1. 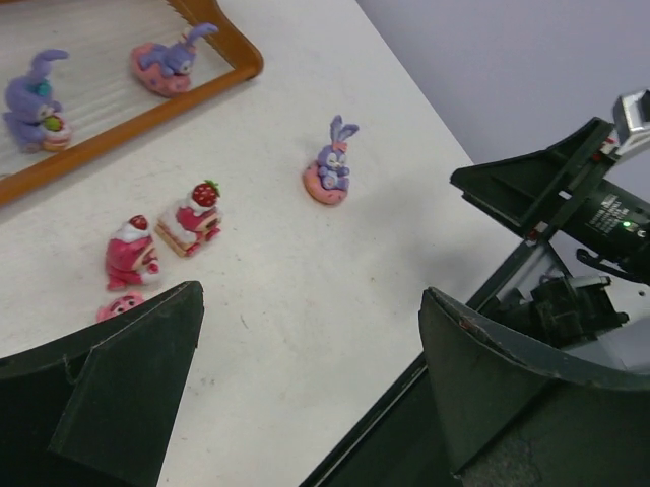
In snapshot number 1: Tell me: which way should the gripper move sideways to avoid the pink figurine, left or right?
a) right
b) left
a
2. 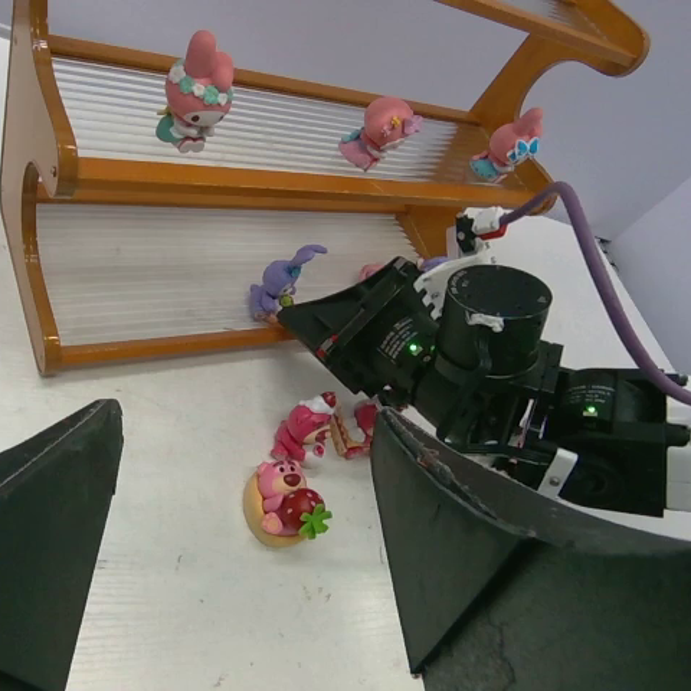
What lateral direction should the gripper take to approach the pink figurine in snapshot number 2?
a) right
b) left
b
